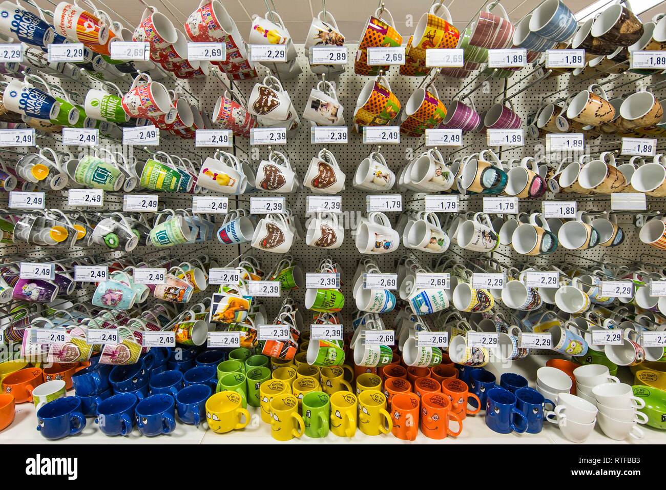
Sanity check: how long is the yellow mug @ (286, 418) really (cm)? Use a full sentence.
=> Along its longest axis, the yellow mug @ (286, 418) measures 10.5 cm.
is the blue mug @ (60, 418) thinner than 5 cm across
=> No.
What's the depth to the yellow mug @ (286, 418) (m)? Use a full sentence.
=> The yellow mug @ (286, 418) lies at roughly 0.863 m from the camera.
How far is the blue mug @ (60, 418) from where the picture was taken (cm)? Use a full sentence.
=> The camera sees the blue mug @ (60, 418) at a depth of 86.5 cm.
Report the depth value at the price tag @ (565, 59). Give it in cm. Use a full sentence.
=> The distance from the camera to the price tag @ (565, 59) is 87.3 cm.
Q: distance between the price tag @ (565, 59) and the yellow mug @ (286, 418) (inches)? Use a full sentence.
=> A string stretched from the price tag @ (565, 59) to the yellow mug @ (286, 418) would measure 39.8 in.
